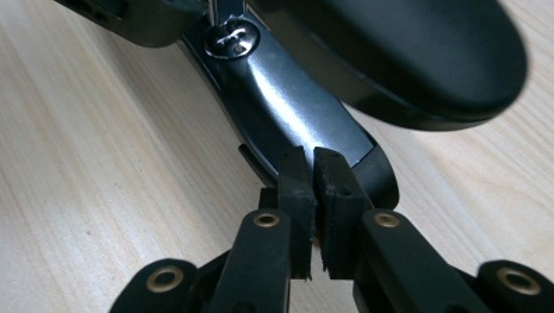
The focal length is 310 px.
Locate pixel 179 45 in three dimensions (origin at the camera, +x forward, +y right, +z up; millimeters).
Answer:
(158, -51, 58)

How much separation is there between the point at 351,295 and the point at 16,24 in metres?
0.212

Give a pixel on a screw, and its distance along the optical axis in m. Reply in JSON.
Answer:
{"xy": [227, 38], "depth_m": 0.144}

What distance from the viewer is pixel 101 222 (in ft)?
0.413

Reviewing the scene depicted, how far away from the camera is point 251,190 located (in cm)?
13.6

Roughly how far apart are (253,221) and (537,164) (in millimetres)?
162

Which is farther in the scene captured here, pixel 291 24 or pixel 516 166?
pixel 516 166

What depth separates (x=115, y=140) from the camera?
5.50 inches

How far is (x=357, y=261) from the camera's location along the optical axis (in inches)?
2.96

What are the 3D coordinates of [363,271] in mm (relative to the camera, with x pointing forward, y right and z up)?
(72, 20, -27)

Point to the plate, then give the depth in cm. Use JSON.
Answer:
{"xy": [287, 105], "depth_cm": 13.4}

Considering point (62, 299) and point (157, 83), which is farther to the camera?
point (157, 83)

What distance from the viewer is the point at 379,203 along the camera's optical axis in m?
0.127

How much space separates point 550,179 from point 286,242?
0.161 m

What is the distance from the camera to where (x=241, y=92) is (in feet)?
0.447

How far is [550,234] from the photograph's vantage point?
139mm

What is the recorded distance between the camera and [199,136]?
144 millimetres

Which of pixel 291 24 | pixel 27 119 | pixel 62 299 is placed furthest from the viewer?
pixel 27 119

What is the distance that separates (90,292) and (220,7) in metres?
0.131
